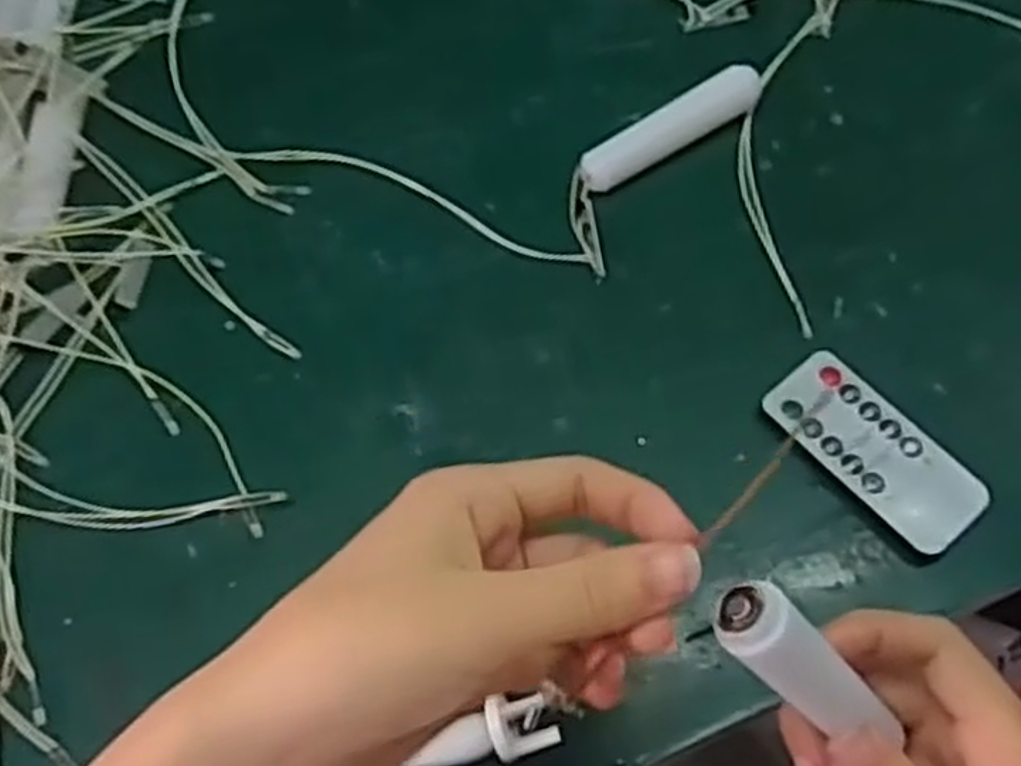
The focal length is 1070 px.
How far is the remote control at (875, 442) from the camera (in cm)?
39.7
